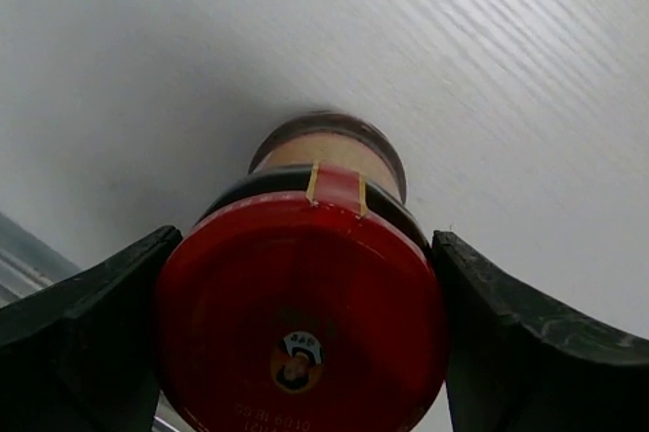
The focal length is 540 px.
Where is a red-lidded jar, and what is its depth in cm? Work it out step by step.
Location: (301, 318)
Edges: (156, 333), (429, 263)
Size in the image = sqrt((429 - 156)^2 + (333 - 263)^2) = 282 px
True size: about 5.8 cm
Depth = focal length * true size / size in the image = 540 * 5.8 / 282 = 11.1 cm
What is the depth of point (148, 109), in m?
0.236
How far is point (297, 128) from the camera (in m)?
0.233
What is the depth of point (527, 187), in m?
0.247
